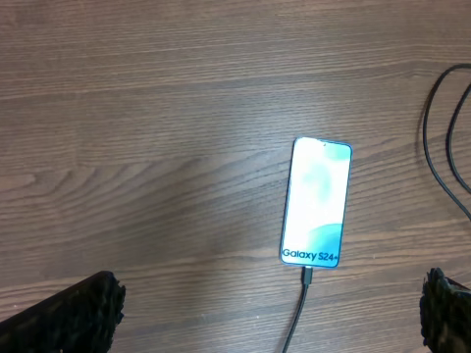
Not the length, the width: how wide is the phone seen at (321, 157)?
7.3 centimetres or so.
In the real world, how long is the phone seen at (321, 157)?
About 15.7 centimetres.
